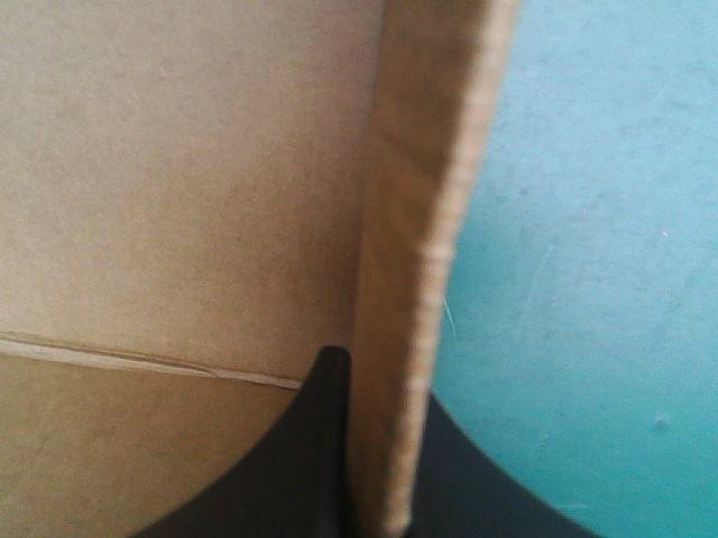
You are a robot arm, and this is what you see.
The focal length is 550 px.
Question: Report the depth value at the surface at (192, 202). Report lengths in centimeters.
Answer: About 16.5 centimeters from the camera.

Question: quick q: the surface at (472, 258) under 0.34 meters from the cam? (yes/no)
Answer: Yes

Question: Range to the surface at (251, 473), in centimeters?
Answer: About 7.3 centimeters from the camera.

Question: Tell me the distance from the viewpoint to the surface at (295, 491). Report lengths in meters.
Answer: The camera is 0.068 meters from the surface at (295, 491).

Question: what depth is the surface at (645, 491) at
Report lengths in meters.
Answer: Approximately 0.181 meters.

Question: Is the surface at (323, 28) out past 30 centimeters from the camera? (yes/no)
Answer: No

